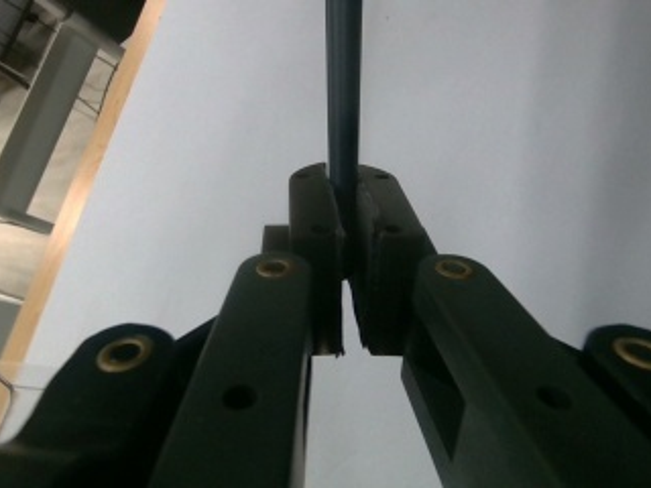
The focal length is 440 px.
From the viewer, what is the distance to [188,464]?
0.043 metres

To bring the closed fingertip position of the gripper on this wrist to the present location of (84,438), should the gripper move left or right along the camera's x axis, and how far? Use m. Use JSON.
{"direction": "left", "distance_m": 0.028}

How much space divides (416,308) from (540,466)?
37mm

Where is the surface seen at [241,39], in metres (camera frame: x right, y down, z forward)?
(-0.066, -0.159, 0.340)

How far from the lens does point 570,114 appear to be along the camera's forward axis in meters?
0.179

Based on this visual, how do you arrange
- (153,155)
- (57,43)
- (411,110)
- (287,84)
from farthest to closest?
(57,43), (153,155), (287,84), (411,110)

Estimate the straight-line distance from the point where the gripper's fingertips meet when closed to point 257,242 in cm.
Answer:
14.9

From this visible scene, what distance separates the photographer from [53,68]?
1632mm

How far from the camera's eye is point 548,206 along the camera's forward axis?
0.562 ft

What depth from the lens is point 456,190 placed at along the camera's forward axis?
0.195m

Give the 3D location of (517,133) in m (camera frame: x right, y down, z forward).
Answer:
(0.081, -0.047, 0.189)

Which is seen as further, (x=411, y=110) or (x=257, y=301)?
(x=411, y=110)

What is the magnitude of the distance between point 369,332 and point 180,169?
0.270 metres

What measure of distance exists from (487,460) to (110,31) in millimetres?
2292

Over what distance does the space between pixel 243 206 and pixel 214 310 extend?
0.065 metres

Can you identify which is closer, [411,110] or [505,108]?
[505,108]

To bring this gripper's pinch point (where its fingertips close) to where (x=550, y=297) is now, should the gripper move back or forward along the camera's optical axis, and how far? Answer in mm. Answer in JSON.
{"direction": "forward", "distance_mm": 52}

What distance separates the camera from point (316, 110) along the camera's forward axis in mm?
263

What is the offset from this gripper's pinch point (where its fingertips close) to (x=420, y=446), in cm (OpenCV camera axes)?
(3.4, 8.0, 5.7)

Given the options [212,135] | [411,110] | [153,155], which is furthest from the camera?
[153,155]

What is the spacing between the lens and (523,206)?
0.578ft

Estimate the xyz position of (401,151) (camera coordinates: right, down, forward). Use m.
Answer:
(0.037, -0.046, 0.218)

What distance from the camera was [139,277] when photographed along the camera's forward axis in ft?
0.995

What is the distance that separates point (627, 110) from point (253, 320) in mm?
172

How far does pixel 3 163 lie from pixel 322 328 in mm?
1823

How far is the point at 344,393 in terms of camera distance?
189 mm

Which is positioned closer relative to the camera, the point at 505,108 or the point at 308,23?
the point at 505,108
